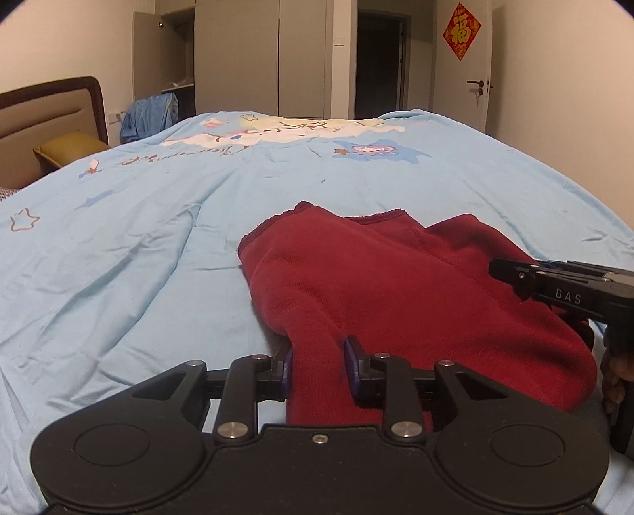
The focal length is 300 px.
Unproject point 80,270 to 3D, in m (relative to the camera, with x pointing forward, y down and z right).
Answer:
(0.246, -0.003, -0.263)

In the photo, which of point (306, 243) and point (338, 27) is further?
point (338, 27)

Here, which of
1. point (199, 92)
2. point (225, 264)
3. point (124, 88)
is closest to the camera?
point (225, 264)

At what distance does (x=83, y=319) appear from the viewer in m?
0.186

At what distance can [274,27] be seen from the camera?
196.9 centimetres

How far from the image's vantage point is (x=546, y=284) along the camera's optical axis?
0.162 m

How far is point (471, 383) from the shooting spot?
0.082 m

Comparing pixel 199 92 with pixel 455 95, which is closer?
pixel 455 95

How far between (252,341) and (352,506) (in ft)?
0.559

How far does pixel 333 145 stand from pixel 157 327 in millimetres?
707

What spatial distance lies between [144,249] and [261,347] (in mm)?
195

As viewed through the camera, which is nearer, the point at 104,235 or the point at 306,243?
the point at 306,243

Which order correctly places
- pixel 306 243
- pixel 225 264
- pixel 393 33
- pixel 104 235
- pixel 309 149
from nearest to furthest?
1. pixel 306 243
2. pixel 225 264
3. pixel 104 235
4. pixel 309 149
5. pixel 393 33

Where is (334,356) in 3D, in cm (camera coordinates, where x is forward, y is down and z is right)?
(14.2, 4.1, 0.7)

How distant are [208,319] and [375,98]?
4368mm

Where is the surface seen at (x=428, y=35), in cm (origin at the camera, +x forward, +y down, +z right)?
(271.9, -306.2, 138.7)

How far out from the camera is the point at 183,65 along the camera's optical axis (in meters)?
2.492

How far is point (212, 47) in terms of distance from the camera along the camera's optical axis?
2.036m

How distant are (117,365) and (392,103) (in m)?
4.502

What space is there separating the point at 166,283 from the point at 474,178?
0.588m

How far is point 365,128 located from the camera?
3.480 ft

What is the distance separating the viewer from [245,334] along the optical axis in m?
0.206

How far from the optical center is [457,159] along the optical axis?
663 millimetres
